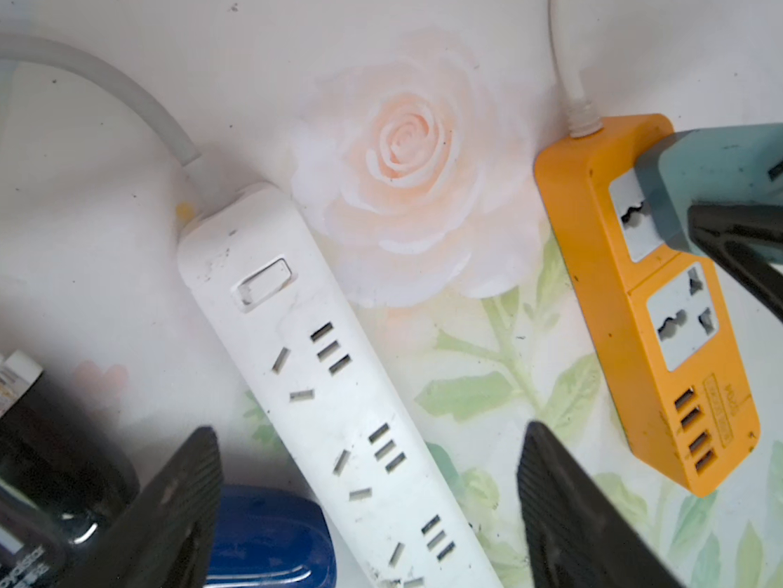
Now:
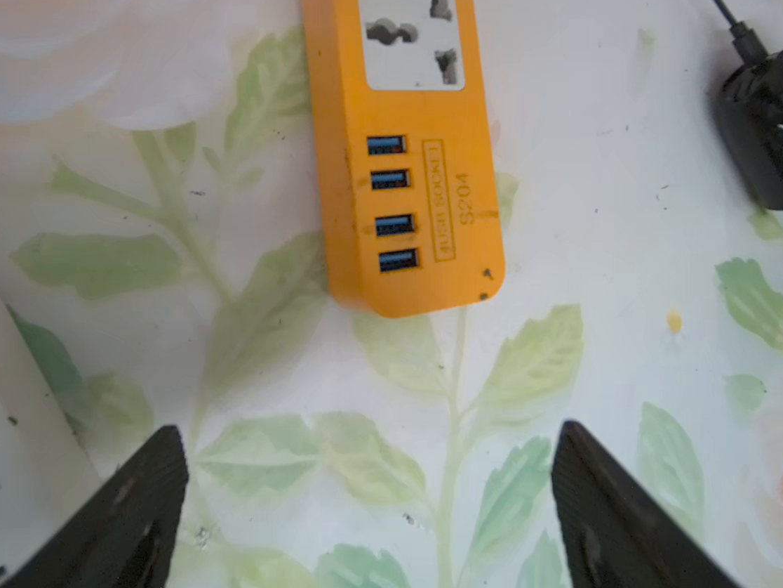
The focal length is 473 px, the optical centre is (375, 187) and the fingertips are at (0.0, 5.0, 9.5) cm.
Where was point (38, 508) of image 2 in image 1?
[490, 576]
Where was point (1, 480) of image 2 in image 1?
[471, 562]
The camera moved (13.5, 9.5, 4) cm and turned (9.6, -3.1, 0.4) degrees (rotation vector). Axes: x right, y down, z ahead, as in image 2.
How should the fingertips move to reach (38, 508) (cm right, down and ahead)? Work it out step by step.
Match in image 1: (490, 576)
Lens distortion: small
With the camera's turn undone = (490, 576) rotated by (-9.6, 3.1, -0.4) degrees = (545, 739)
Parallax in x = 545 − 38 = 507 px
Pixels from centre = 545 − 375 = 170 px
Depth = (focal length × move right − pixels from centre × move ahead) / parallax = (473 × 13.5 − 170 × 4) / 507 = (6385.5 − 680) / 507 = 5705.5 / 507 = 11.3 cm
Right of the camera ≈ -8.0 cm
Down from the camera ≈ 7.2 cm
From the fingertips = (right, down, depth) − fingertips = (-8.0, 7.2, 11.3) − (0.0, 5.0, 9.5) = (-8.0, 2.2, 1.8) cm
Between the fingers? no
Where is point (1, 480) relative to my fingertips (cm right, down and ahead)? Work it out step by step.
Match in image 1: (471, 562)
Lens distortion: small
With the camera's turn undone = (471, 562) rotated by (-9.6, 3.1, -0.4) degrees = (521, 719)
Parallax in x = 521 − 1 = 520 px
Pixels from centre = 521 − 375 = 146 px
Depth = (focal length × move right − pixels from centre × move ahead) / parallax = (473 × 13.5 − 146 × 4) / 520 = (6385.5 − 584) / 520 = 5801.5 / 520 = 11.2 cm
Right of the camera ≈ -8.8 cm
Down from the camera ≈ 6.5 cm
From the fingertips = (right, down, depth) − fingertips = (-8.8, 6.5, 11.2) − (0.0, 5.0, 9.5) = (-8.8, 1.5, 1.7) cm
Between the fingers? no
